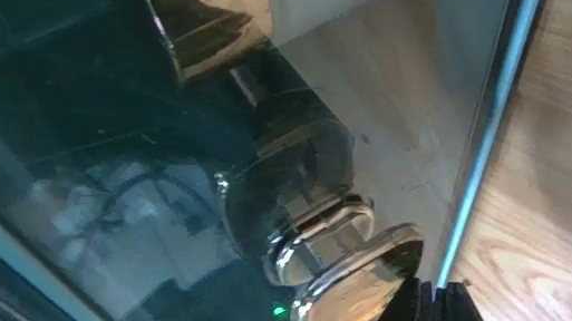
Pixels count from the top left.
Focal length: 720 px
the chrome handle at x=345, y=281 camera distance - 0.128 metres
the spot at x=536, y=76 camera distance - 0.124 metres
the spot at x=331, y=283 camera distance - 0.127 metres
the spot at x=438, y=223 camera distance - 0.194 metres
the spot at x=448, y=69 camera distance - 0.143 metres
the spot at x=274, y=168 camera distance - 0.134 metres
